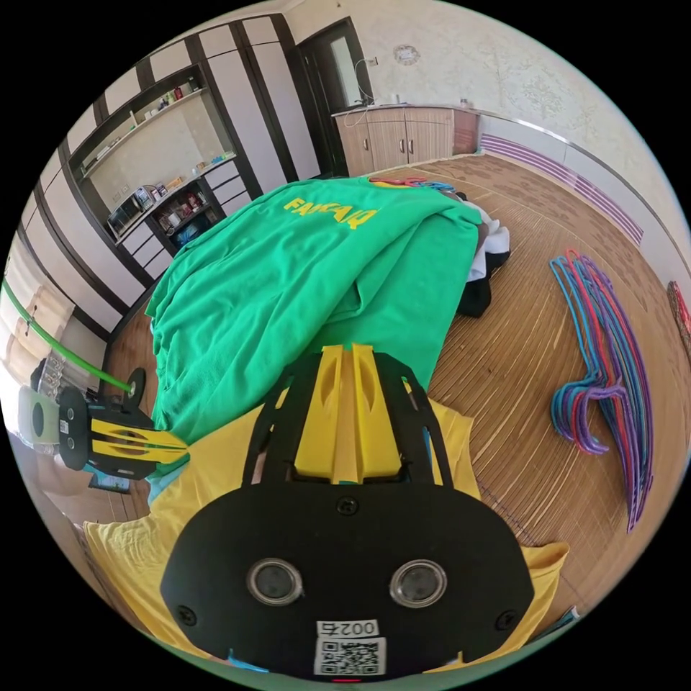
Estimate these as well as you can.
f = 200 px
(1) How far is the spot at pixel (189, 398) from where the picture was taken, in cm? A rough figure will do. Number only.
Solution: 21
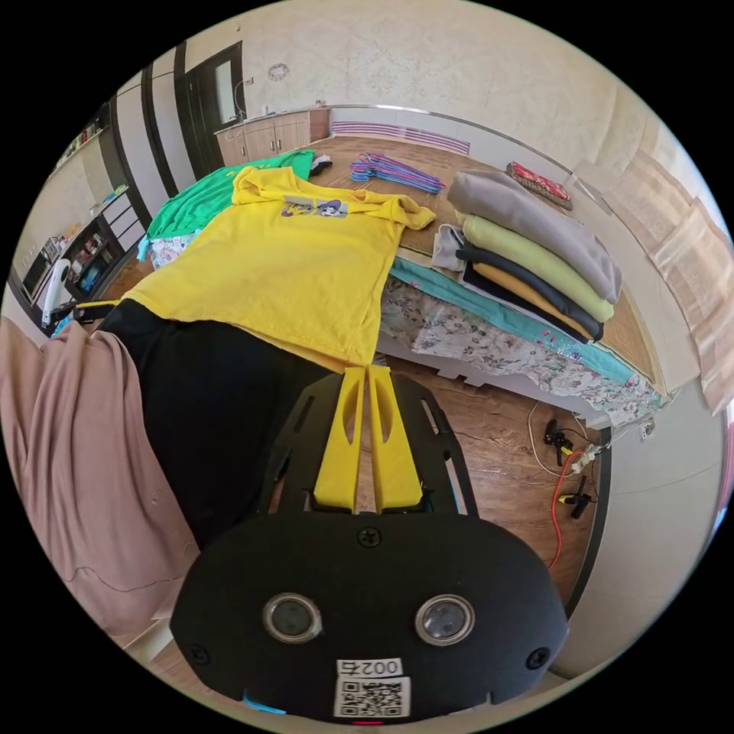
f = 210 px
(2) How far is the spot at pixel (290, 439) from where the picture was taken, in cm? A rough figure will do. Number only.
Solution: 8
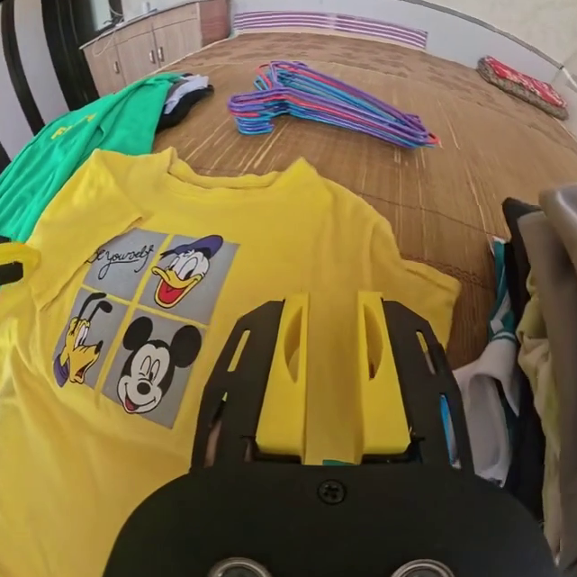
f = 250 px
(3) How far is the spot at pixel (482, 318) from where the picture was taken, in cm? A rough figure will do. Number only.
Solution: 21
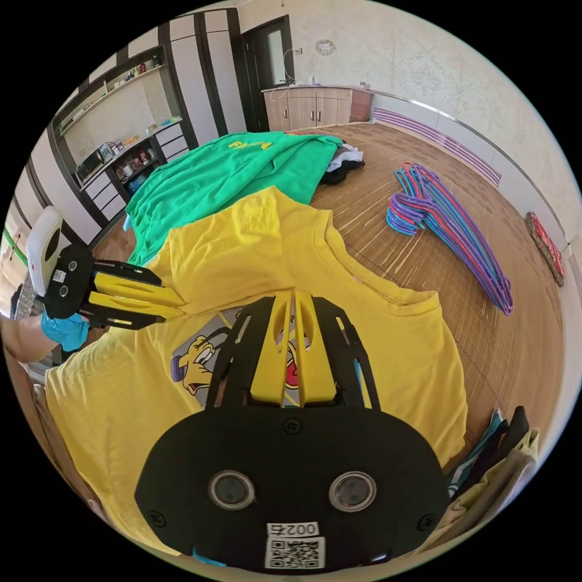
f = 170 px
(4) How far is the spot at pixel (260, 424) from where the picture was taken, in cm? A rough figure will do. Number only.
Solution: 4
